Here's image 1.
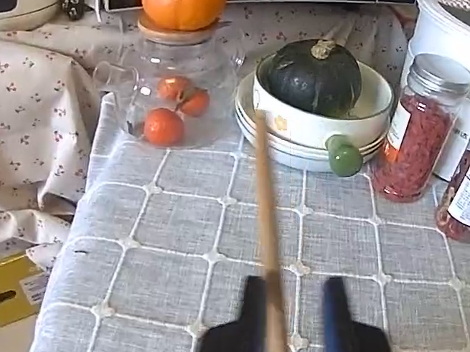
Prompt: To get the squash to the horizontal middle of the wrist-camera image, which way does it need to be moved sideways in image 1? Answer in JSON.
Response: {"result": "left"}

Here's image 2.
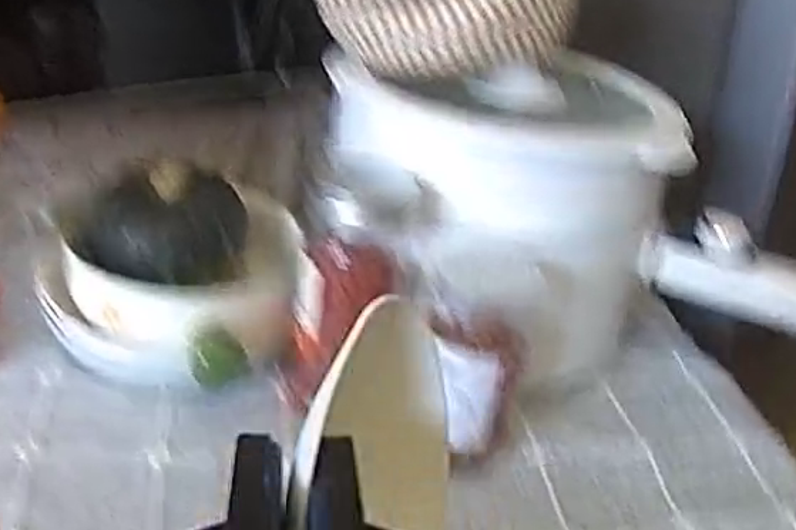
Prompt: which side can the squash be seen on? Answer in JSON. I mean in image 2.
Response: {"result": "left"}

